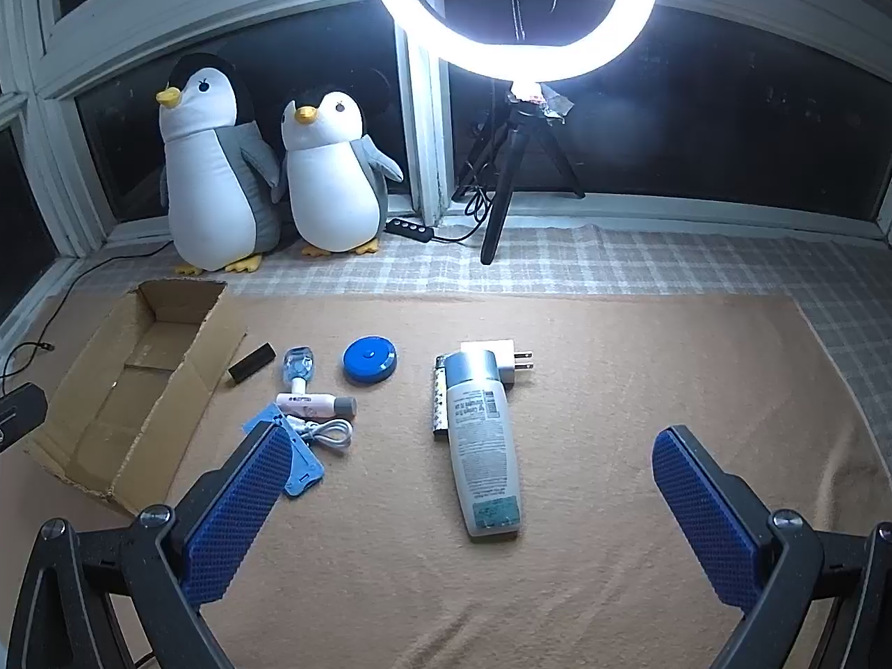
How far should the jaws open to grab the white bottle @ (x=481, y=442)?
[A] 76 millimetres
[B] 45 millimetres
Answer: [B] 45 millimetres
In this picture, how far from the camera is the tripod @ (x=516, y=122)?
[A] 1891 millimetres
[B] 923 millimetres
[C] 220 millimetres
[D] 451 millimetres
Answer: [D] 451 millimetres
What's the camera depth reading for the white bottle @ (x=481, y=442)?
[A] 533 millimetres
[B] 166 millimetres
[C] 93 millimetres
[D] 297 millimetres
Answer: [D] 297 millimetres
